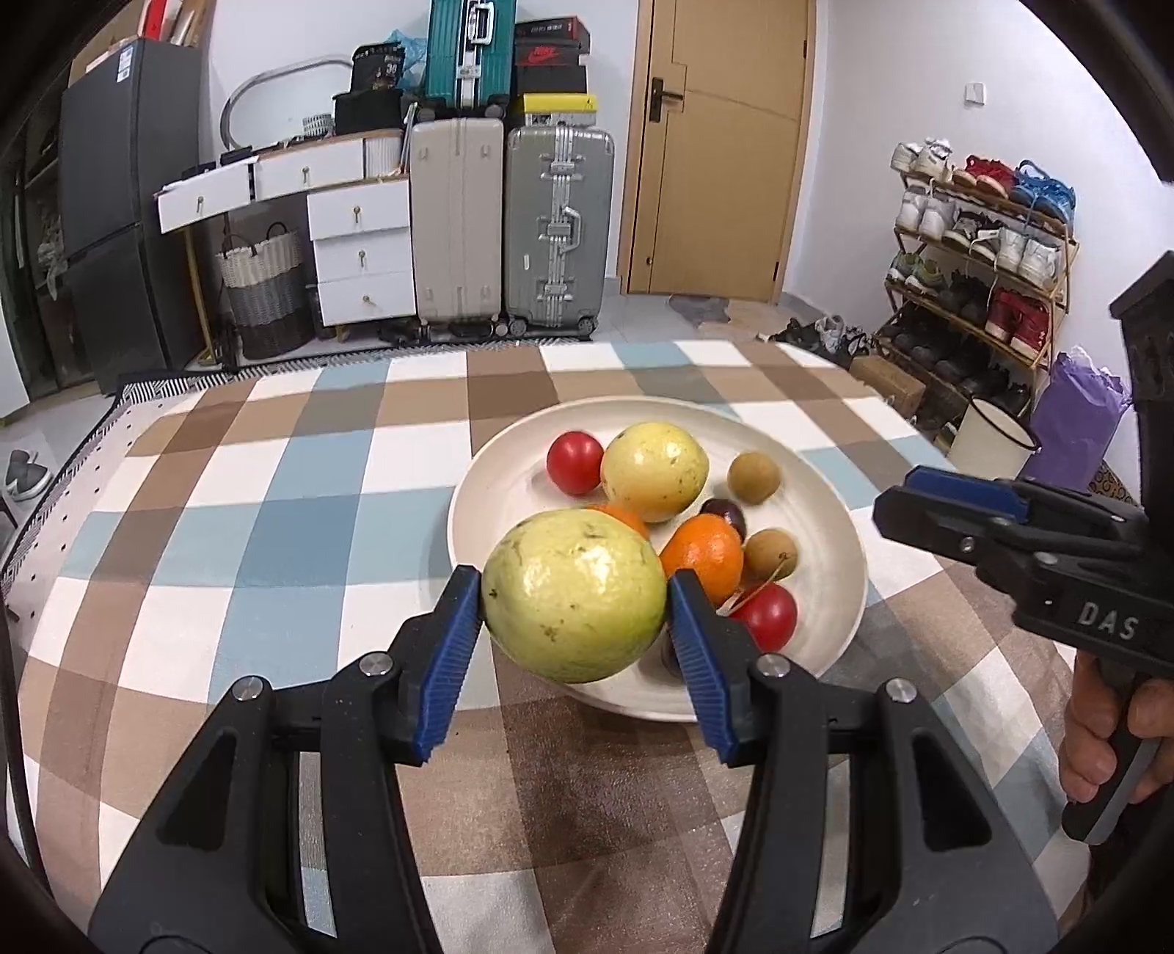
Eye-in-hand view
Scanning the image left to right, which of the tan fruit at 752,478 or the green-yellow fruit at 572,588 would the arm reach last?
The tan fruit.

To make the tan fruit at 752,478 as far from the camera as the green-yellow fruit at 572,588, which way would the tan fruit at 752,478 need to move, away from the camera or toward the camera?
Toward the camera.

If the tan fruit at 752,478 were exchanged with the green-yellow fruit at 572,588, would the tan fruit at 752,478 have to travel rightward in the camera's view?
No.

